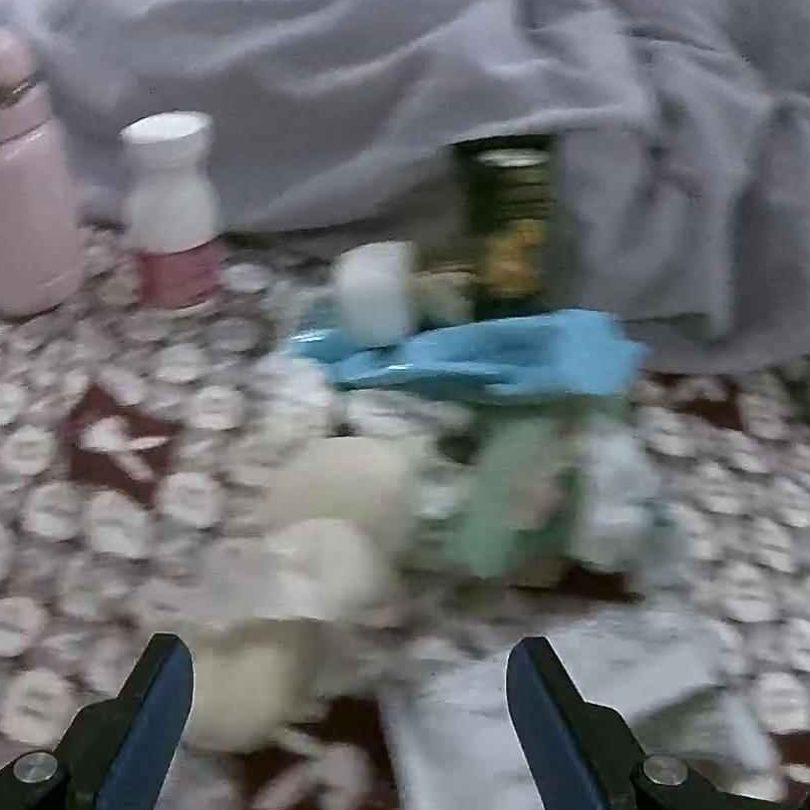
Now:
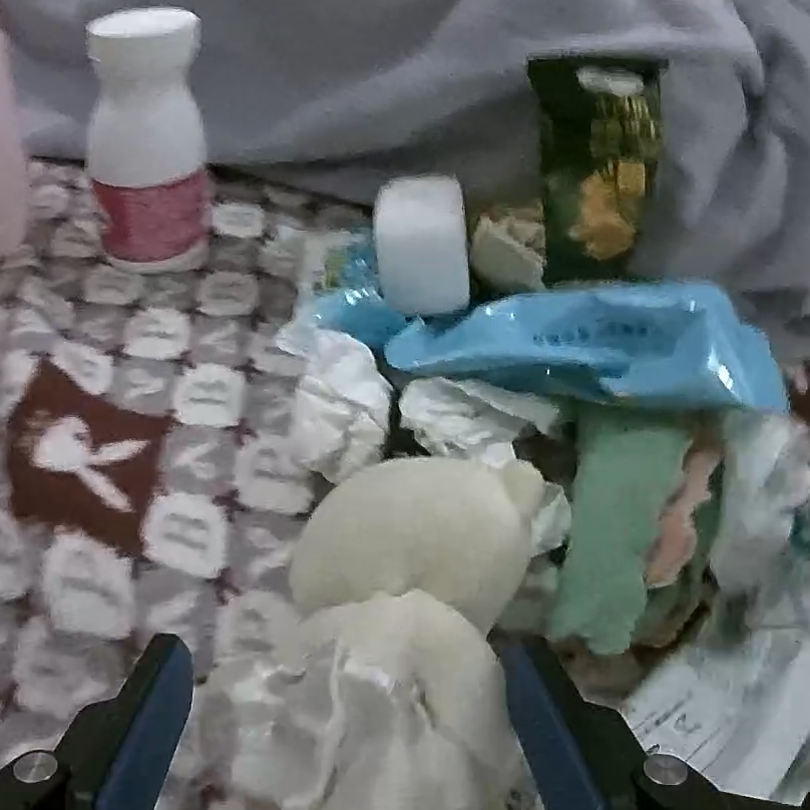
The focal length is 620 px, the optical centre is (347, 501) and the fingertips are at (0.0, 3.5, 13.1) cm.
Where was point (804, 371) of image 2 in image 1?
[717, 383]
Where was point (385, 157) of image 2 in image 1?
[356, 226]
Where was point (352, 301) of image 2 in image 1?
[318, 337]
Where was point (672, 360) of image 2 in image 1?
[540, 368]
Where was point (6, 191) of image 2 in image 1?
[64, 252]
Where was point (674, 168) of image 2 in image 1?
[575, 220]
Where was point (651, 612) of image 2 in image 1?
[522, 554]
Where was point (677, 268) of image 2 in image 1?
[585, 301]
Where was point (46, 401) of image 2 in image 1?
[92, 407]
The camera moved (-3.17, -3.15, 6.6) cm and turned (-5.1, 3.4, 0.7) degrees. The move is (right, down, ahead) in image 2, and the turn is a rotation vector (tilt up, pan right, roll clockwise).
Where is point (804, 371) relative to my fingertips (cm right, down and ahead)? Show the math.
Same point in image 1: (717, 383)
Lens distortion: too large to triangulate
Estimated depth ≈ 23.1 cm
Right of the camera ≈ 21.7 cm
Down from the camera ≈ -6.2 cm
From the fingertips = (right, down, depth) − fingertips = (21.7, -6.2, 23.1) − (0.0, 3.5, 13.1) = (21.7, -9.7, 10.0) cm
Between the fingers? no
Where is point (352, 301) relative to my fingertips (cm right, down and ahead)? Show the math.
Same point in image 1: (318, 337)
Lens distortion: small
Without the rotation = (318, 337) rotated by (5.1, -3.4, -0.7) degrees = (277, 276)
Shift in x = 277 − 352 = -75 px
Pixels from centre = 277 − 347 = -70 px
Depth = (focal length × move right − pixels from centre × move ahead) / shift = (620 × (-3.17) − (-70) × 6.6) / (-75) = (-1965.4 − (-462)) / (-75) = -1503.4 / (-75) = 20.0 cm
Right of the camera ≈ 0.1 cm
Down from the camera ≈ -6.7 cm
From the fingertips = (right, down, depth) − fingertips = (0.1, -6.7, 20.0) − (0.0, 3.5, 13.1) = (0.1, -10.2, 6.9) cm
Between the fingers? no
